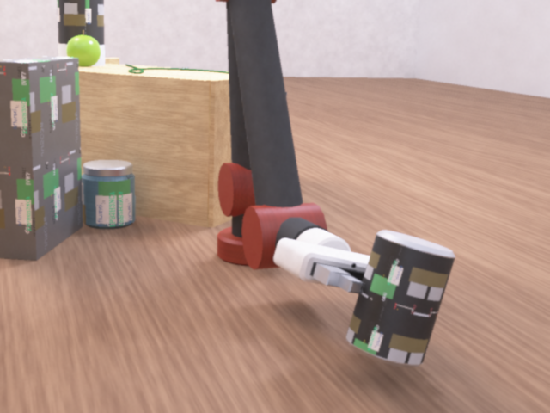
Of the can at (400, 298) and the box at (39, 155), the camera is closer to the can.
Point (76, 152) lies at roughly 1163 mm from the camera.
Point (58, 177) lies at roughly 1096 mm from the camera.
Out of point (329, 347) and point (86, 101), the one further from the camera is point (86, 101).
